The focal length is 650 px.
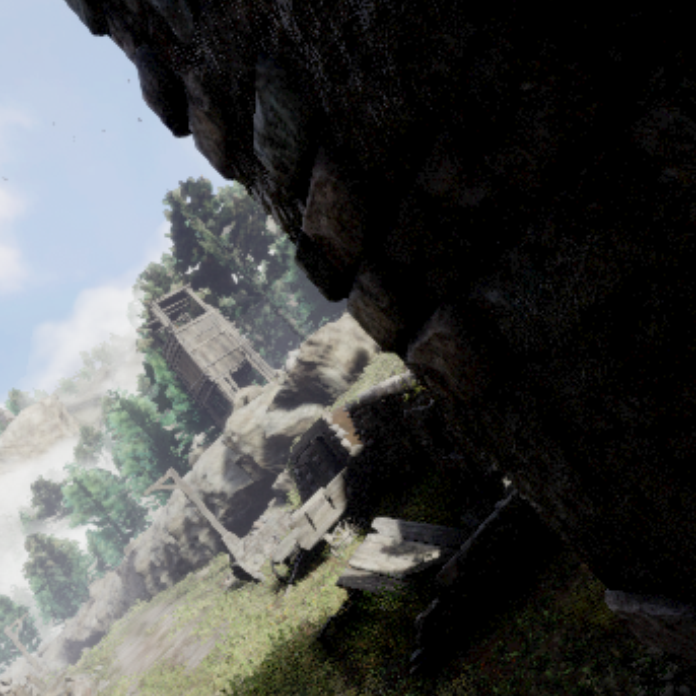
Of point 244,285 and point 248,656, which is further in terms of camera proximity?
point 244,285

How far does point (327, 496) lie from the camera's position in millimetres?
17593

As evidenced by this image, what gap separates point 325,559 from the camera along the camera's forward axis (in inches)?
681

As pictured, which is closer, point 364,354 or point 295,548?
point 295,548

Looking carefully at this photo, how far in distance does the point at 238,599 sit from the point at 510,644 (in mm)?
14088

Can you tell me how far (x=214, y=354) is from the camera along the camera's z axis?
3923cm

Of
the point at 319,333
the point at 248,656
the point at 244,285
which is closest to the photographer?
the point at 248,656

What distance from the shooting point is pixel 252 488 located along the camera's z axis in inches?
1233

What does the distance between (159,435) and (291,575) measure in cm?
4140

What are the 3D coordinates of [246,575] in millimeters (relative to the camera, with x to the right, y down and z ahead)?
(-3226, 7277, 21216)

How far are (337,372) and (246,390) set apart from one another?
5.68m

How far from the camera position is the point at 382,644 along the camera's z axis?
9.88m

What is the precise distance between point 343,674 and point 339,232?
30.2ft

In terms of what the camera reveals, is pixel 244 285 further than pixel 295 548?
Yes

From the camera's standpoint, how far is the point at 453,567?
887 cm

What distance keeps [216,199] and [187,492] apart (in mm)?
24313

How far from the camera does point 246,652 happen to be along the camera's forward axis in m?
14.4

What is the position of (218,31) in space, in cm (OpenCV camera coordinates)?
(-55, -135, 278)

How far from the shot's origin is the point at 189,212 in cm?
4476

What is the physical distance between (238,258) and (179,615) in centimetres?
2765

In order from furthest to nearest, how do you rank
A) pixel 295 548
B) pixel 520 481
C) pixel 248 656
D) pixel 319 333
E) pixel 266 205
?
pixel 319 333
pixel 295 548
pixel 248 656
pixel 266 205
pixel 520 481

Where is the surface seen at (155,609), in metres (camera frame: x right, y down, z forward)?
(-9.53, 12.98, 33.14)

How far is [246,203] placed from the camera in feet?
148
